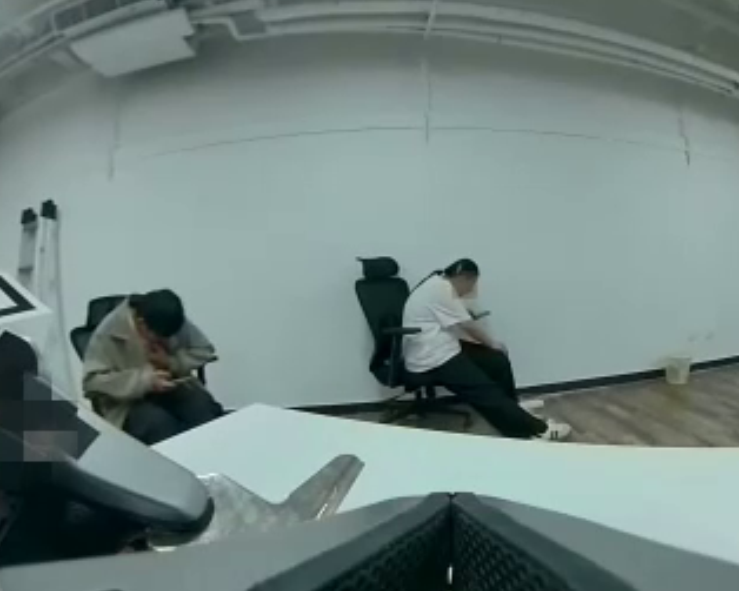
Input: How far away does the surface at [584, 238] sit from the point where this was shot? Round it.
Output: It's about 97 inches away.
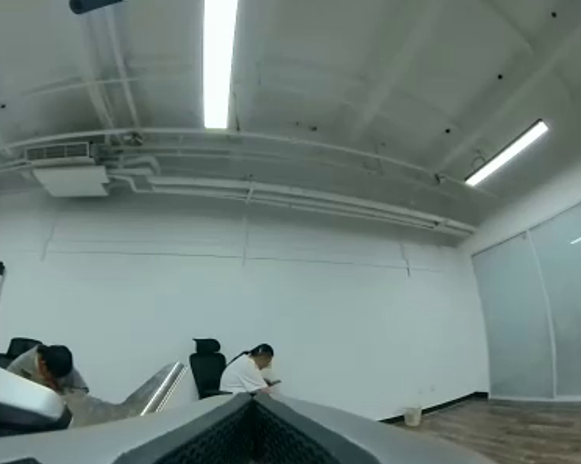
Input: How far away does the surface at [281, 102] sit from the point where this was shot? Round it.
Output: It's about 112 inches away.
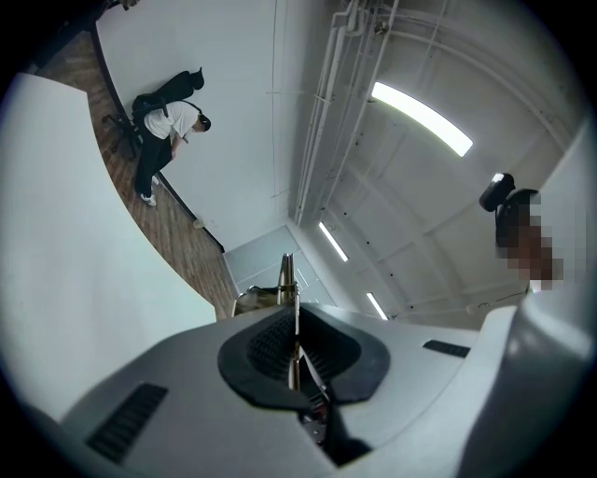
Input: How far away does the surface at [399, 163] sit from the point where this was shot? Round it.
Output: It's about 83 inches away.
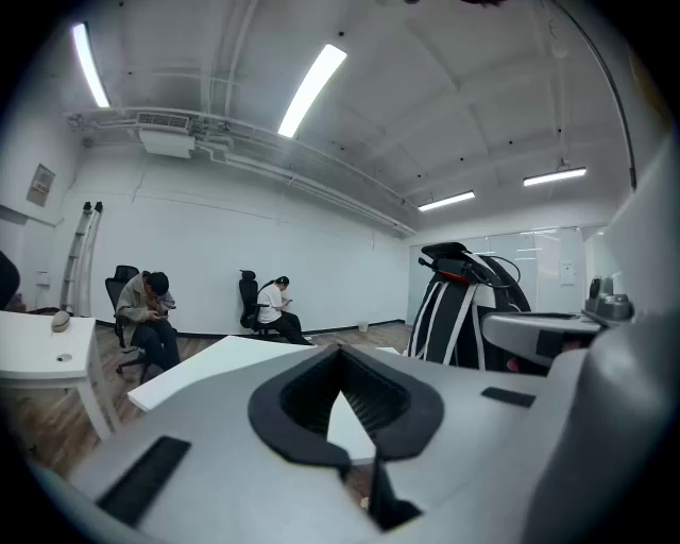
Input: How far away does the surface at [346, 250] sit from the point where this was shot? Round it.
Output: It's about 142 inches away.
